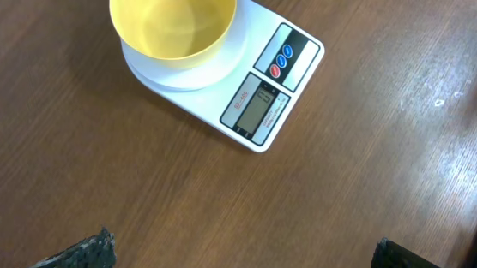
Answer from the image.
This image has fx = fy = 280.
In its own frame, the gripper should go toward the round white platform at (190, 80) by 6.0cm left and 1.3cm up.
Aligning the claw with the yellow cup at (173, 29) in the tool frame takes 8.0cm left and 6.2cm up.
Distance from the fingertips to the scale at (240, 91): 23.9cm.
